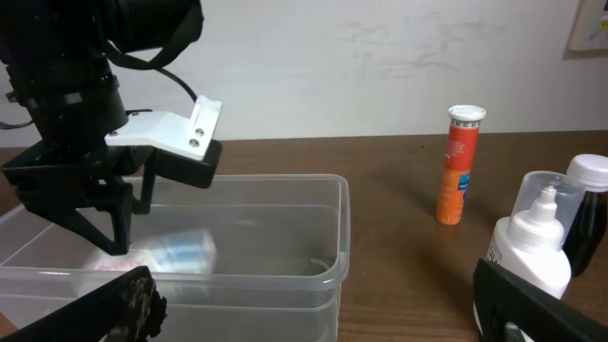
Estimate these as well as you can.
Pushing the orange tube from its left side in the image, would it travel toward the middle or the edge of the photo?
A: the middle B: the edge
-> B: the edge
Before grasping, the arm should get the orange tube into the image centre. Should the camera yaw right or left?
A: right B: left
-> A: right
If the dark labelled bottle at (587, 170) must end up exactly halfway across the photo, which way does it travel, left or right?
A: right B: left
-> B: left
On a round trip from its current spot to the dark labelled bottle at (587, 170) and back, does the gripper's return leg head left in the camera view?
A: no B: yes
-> B: yes
